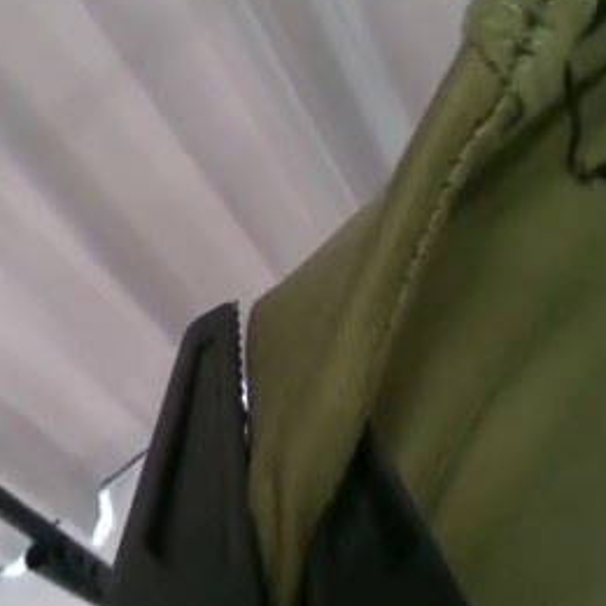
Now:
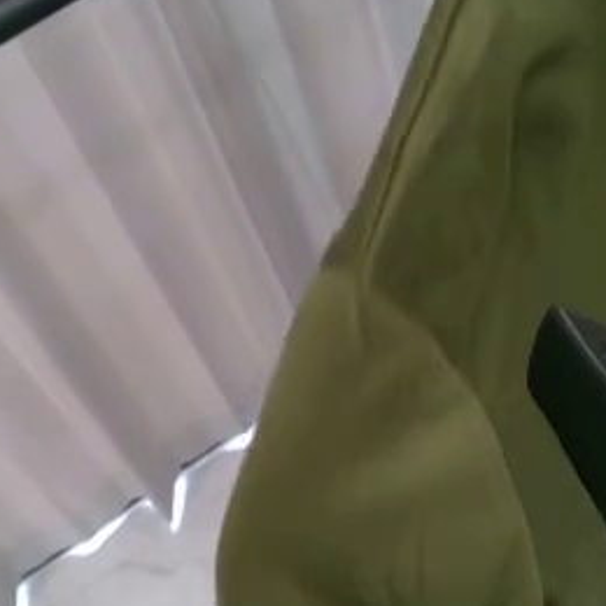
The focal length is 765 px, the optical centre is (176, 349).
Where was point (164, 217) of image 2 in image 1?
[211, 114]
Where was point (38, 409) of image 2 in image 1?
[102, 323]
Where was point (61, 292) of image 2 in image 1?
[113, 203]
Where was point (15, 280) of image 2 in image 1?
[65, 196]
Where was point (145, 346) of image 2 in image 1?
[203, 249]
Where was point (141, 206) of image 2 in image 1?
[186, 104]
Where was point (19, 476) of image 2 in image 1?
[91, 390]
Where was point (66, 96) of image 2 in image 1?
out of view
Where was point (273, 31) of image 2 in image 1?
out of view
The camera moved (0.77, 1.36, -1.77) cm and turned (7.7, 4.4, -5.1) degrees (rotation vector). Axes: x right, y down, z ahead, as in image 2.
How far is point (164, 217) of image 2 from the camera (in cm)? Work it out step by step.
Same point in image 1: (211, 114)
Lens distortion: small
Without the rotation = (211, 114) rotated by (-7.7, -4.4, 5.1) degrees = (168, 224)
Shift in y = 224 − 217 = 7 px, too small to triangulate
Depth by eye ≈ 135.8 cm
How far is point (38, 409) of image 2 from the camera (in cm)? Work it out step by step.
Same point in image 1: (102, 323)
Lens distortion: small
Without the rotation = (102, 323) rotated by (-7.7, -4.4, 5.1) degrees = (40, 417)
Shift in y = 417 − 409 = 8 px, too small to triangulate
Depth by eye ≈ 145.1 cm
